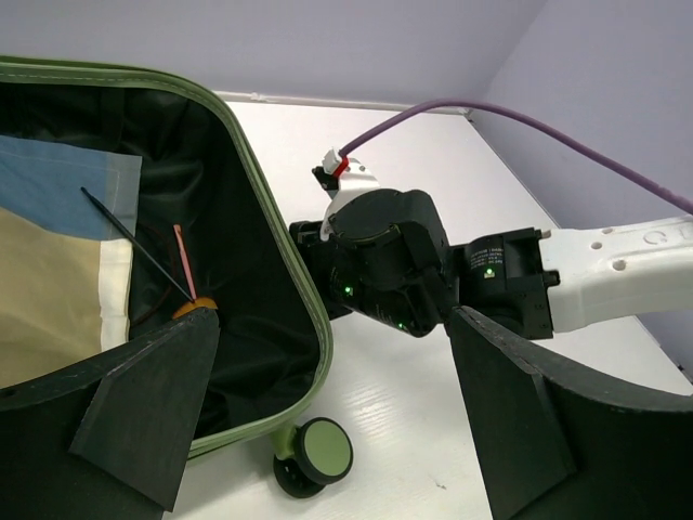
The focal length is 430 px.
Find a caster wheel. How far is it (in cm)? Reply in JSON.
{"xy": [295, 482], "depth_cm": 35.8}
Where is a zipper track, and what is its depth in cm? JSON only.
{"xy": [181, 86], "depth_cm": 48.3}
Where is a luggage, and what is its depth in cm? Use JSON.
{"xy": [203, 183], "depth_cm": 51.3}
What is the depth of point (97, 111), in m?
0.465
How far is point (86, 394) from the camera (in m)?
0.076
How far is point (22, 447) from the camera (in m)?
0.062
